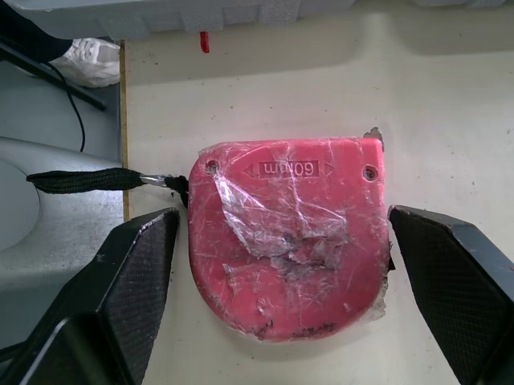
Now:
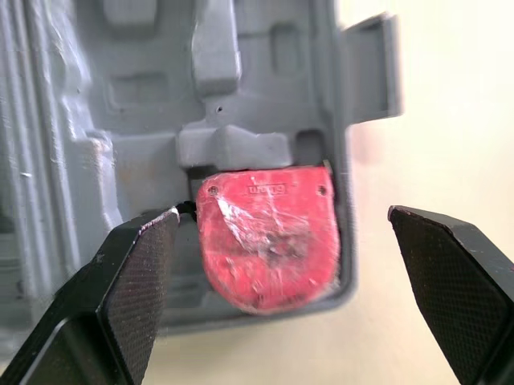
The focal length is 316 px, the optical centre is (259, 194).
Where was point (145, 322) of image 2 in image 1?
on the gripper
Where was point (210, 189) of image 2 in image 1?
moved
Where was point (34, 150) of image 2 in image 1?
out of view
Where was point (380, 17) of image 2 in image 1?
out of view
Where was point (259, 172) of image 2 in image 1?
moved
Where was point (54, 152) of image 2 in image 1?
out of view
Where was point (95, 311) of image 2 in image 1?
on the gripper
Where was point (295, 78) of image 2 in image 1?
out of view
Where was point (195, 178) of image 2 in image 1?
out of view
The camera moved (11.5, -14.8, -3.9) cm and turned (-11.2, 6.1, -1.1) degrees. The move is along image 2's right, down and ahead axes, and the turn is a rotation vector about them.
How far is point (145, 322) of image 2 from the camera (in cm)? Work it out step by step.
Match in image 1: it moves with the camera, so can't triangulate
Estimated depth ≈ 7.2 cm
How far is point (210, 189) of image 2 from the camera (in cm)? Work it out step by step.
Match in image 1: it moved, so can't triangulate
Estimated depth ≈ 12.7 cm
